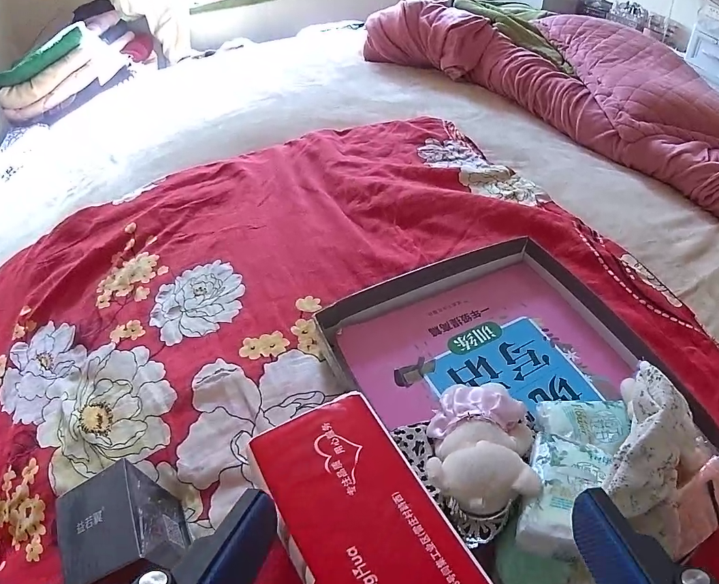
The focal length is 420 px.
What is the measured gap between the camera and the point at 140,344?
37.2 centimetres

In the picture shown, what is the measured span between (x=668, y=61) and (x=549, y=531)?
106.3 centimetres

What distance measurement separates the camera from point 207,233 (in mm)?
487

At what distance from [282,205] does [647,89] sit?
673mm

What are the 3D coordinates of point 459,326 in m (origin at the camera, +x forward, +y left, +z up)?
(0.346, -0.085, -0.028)

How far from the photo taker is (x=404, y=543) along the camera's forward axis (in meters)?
0.16

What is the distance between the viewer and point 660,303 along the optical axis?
341 mm

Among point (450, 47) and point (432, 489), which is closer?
point (432, 489)

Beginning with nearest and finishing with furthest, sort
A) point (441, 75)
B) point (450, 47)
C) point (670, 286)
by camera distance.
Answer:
1. point (670, 286)
2. point (450, 47)
3. point (441, 75)

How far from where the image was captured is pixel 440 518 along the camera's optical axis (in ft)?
0.55

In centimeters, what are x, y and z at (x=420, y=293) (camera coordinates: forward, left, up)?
(36.7, -5.3, -0.1)

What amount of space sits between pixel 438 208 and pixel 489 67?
57.6cm

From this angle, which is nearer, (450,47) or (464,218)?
(464,218)

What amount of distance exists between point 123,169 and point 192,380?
0.58 metres

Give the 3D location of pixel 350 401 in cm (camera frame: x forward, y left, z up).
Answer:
(21.4, 0.5, -5.7)

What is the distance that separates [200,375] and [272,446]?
0.16 m

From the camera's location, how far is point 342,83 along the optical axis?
0.90 metres

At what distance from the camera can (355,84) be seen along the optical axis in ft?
2.90

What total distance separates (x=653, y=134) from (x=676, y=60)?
43.0 centimetres

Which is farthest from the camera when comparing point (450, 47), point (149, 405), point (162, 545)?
point (450, 47)

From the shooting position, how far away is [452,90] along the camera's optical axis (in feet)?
2.74

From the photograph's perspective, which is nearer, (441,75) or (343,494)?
(343,494)

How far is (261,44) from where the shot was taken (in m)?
1.43
